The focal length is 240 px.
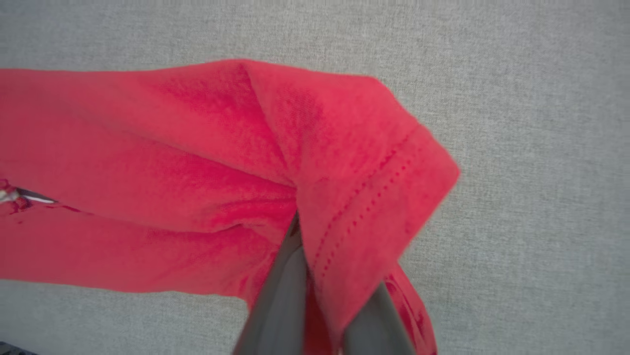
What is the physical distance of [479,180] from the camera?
0.481 ft

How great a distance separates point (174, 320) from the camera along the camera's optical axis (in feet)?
0.532

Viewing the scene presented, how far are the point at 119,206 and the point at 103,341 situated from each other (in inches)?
4.44

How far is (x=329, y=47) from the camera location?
156mm

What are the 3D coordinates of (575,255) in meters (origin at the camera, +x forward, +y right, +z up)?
(0.140, 0.160, -0.049)

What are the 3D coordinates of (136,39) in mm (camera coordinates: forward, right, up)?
(167, -127, 97)

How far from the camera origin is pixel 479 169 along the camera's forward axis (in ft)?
0.482

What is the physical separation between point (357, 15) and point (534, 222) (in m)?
0.171

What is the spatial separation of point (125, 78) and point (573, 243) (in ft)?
0.964

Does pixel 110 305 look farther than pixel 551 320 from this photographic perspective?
Yes

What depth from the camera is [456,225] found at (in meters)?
0.147

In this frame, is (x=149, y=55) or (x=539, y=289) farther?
(x=149, y=55)

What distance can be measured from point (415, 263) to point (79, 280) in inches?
8.71

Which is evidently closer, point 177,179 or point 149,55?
point 177,179

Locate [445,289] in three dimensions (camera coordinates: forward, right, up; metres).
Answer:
(0.146, 0.081, -0.069)

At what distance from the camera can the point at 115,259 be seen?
15.1cm

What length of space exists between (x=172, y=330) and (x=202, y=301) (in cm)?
3.2

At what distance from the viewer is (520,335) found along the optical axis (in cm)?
14.0

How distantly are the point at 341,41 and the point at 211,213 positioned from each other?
0.134m

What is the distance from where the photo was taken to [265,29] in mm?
160

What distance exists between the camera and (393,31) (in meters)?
0.155
